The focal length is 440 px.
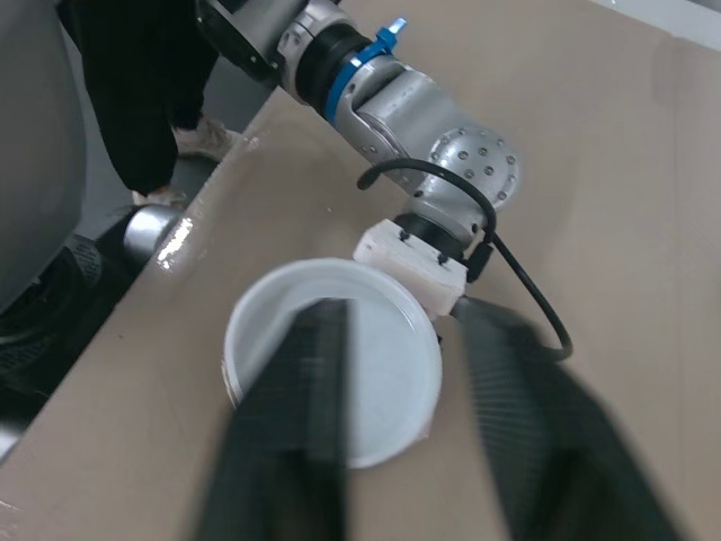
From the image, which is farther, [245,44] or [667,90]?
[667,90]

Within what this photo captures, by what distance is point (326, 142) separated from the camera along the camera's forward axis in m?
0.36

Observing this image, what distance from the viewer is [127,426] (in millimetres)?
238

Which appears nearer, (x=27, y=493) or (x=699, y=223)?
(x=27, y=493)

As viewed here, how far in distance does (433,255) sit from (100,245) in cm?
31.3

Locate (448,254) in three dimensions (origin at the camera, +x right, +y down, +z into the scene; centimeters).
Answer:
(4.4, -0.8, 22.8)

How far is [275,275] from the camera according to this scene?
14.7 cm

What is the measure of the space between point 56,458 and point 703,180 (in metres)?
0.55

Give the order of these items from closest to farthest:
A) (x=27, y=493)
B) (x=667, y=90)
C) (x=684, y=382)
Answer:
(x=27, y=493) < (x=684, y=382) < (x=667, y=90)

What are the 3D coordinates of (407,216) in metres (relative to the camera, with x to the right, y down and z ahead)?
(0.024, -0.029, 0.237)

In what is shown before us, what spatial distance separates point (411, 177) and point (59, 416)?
23.1 cm

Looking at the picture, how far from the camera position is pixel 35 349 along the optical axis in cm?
33.0

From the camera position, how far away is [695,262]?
367 millimetres

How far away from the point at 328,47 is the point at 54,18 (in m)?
0.15

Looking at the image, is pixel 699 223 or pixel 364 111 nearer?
pixel 364 111

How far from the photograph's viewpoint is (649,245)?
367mm

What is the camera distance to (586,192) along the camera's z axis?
382 mm

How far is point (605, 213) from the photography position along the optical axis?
1.229ft

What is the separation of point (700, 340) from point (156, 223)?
455 mm

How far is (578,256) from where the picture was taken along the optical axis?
1.142 feet

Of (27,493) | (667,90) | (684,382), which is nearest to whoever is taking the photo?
(27,493)

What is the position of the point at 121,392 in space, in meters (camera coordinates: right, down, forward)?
(-0.135, 0.068, 0.246)

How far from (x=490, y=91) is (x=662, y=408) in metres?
0.30
